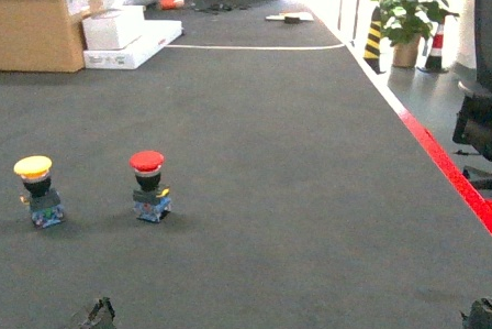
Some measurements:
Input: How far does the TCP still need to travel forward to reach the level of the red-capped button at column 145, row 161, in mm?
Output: About 383 millimeters
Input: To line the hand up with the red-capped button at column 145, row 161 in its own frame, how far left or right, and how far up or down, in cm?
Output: Left: 13.0 centimeters / down: 12.9 centimeters
